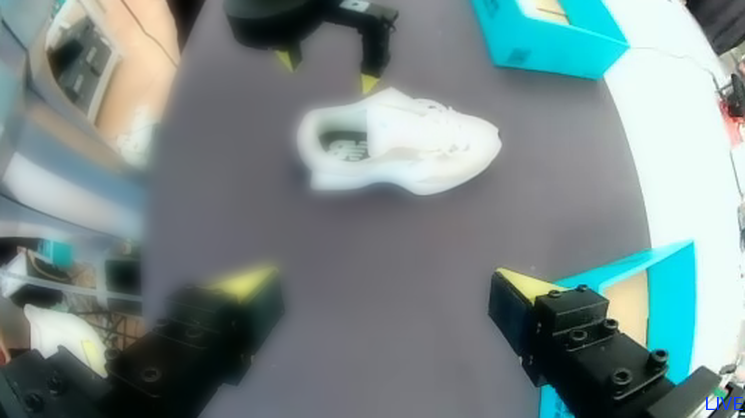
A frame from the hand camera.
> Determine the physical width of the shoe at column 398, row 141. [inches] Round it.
5
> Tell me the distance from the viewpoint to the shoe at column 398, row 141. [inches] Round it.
14
